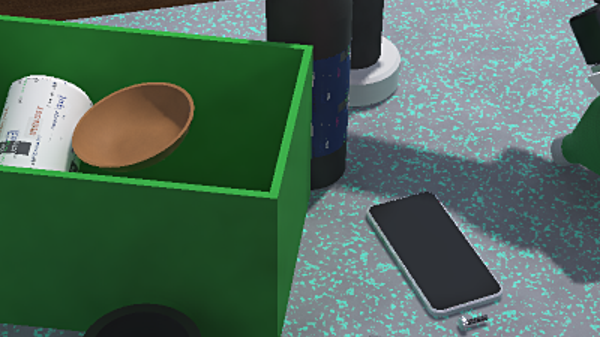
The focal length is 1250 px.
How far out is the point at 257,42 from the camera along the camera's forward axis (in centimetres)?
108.0

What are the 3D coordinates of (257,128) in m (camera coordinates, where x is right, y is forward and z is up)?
(-0.038, 1.136, 0.036)

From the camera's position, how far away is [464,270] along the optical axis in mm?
1099

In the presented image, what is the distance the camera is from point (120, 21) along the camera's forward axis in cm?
140.5

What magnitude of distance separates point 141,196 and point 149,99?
5.66 inches

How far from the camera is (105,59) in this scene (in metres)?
1.111

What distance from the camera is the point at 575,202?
1.182 metres

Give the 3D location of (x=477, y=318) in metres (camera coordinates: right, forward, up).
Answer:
(0.151, 1.055, -0.128)

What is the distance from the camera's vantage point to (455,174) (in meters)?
1.212

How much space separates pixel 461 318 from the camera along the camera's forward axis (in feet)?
3.443

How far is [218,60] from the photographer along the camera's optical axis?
1.094 metres

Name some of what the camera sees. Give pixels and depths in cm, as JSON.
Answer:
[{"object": "bowl", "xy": [134, 128], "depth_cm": 106.0}]
